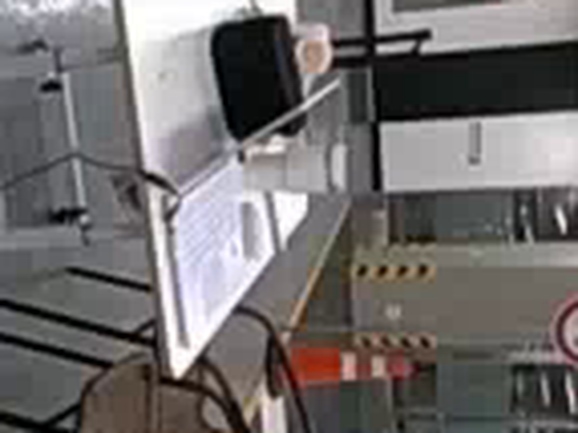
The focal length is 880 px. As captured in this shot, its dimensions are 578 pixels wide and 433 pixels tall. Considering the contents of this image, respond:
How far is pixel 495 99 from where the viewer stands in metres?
10.222

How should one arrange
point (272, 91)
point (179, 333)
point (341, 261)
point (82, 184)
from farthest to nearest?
point (341, 261) > point (82, 184) > point (272, 91) > point (179, 333)

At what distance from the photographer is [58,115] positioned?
2.440 metres

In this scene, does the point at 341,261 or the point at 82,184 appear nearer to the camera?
the point at 82,184

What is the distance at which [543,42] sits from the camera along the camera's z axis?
9975mm

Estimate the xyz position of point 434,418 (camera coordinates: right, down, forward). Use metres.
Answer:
(1.725, 2.463, 10.765)

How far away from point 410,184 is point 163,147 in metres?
9.505

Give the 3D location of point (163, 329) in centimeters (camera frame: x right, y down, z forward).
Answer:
(-18.4, 16.5, 125.4)

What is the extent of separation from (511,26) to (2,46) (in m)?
8.460

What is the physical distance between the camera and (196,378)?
208.2cm

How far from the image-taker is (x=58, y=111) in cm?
244.7

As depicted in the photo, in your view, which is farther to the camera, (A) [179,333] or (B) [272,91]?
(B) [272,91]

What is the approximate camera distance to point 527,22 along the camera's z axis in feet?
32.623

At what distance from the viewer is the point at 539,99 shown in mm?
10155

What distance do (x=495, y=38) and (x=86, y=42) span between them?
25.860 feet

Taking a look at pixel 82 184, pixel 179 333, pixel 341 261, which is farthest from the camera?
pixel 341 261

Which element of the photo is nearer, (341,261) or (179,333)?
(179,333)

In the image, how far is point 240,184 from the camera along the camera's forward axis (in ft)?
5.567

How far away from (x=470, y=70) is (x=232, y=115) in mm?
8930

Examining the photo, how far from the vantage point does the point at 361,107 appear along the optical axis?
34.252ft

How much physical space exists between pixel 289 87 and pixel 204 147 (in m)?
0.196

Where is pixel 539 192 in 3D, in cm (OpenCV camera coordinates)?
(277.4, -24.6, 1044.6)

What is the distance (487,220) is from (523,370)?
1.846 metres
